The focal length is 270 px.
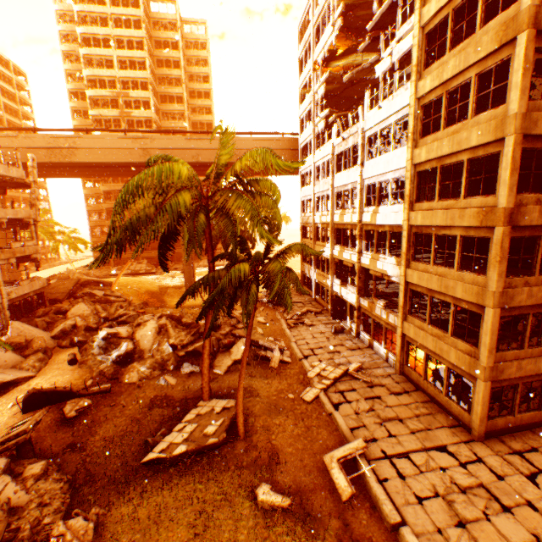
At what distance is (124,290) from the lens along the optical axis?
33562 mm

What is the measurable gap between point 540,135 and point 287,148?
93.4 feet

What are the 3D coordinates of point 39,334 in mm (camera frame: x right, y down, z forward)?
(-16787, 4634, 19641)

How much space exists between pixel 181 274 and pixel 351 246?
110ft

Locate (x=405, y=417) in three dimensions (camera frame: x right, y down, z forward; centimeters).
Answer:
(620, 675, 1252)

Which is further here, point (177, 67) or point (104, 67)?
point (177, 67)

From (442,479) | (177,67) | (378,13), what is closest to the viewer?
(442,479)

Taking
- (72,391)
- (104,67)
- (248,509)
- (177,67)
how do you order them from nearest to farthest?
(248,509) → (72,391) → (104,67) → (177,67)

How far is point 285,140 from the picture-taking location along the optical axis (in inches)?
1348

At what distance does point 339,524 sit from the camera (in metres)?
8.43

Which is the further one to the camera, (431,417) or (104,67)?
(104,67)

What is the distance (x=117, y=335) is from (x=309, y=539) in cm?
1638

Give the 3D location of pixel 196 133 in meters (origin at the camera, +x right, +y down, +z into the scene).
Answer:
(-8.99, -16.50, 32.50)

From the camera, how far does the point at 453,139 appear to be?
11188mm

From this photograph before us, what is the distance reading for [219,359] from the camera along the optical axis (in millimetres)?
17094

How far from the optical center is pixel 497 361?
10703 mm

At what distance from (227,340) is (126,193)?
12035 mm

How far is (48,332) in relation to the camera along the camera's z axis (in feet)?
68.6

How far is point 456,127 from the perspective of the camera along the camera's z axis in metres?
11.1

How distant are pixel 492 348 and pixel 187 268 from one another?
35.2m

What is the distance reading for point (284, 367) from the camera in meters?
17.2

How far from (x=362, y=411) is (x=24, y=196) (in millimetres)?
74459

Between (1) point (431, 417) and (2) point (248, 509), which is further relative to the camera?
(1) point (431, 417)
